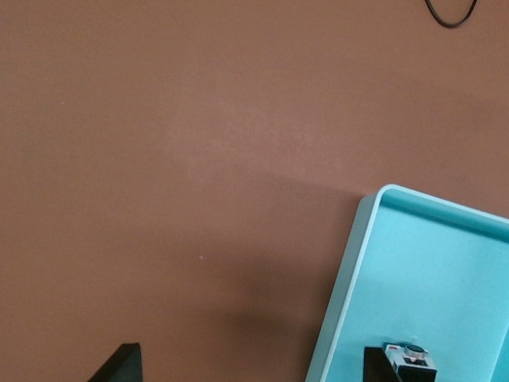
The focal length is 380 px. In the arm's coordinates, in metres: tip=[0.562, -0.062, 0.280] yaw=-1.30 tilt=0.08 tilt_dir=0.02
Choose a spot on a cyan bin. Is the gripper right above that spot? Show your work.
Cyan bin: at (485, 289)
Where the gripper would land: (264, 261)
Offset right in the picture: about 0.266 m
Offset up in the picture: about -0.042 m
Picture right, in the arm's axes = (cos(yaw), sin(yaw)) = (cos(-1.30), sin(-1.30)) = (0.267, -0.964)
Picture up, in the arm's axes = (-sin(yaw), cos(yaw)) = (0.964, 0.267)
Move = offset right * picture right + offset up * picture up = 0.266 * (0.267, -0.964) + (-0.042) * (0.964, 0.267) = (0.031, -0.268) m
New position = tip + move = (0.562, -0.062) + (0.031, -0.268) = (0.593, -0.330) m
Distance to move = sqrt(0.031^2 + (-0.268)^2) = 0.270 m
Lined up (within 0.02 m)? 0.270 >= 0.02, so no
